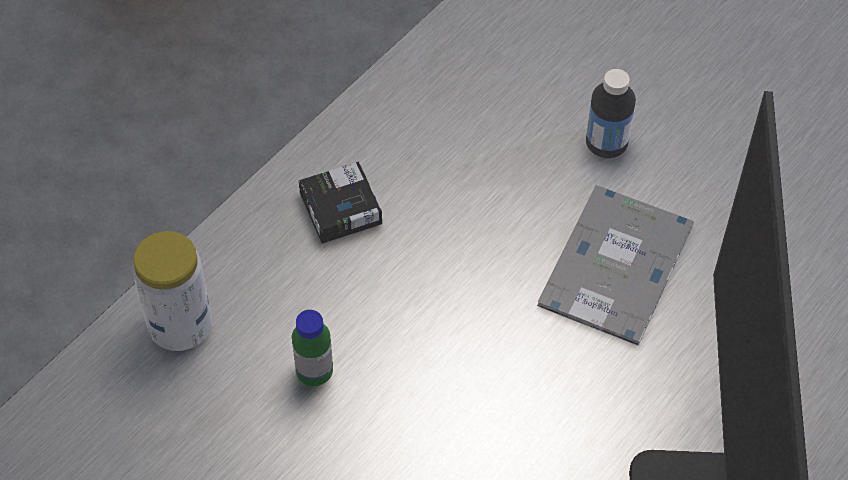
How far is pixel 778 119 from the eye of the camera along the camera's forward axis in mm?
2103

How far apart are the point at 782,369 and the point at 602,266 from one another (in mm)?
580

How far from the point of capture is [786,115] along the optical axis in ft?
6.91

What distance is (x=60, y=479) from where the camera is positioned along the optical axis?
1.82m

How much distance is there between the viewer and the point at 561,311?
6.338ft

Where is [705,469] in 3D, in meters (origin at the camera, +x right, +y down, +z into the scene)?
(0.310, 0.253, 1.818)

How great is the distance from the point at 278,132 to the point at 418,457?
4.243 ft

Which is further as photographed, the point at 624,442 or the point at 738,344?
the point at 624,442

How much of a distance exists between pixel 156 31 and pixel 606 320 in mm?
1513

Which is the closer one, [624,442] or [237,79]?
[624,442]

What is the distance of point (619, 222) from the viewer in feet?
6.57

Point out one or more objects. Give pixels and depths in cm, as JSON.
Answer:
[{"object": "book", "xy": [616, 264], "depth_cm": 196.8}, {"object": "bottle", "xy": [312, 349], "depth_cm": 182.0}]

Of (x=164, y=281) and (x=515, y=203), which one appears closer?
(x=164, y=281)

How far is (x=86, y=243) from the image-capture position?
2886mm

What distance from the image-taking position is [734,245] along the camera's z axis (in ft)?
5.48

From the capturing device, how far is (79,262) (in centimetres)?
286.4

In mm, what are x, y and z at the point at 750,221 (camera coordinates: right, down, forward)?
(313, -18, 1583)

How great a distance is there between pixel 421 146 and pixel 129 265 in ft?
3.11
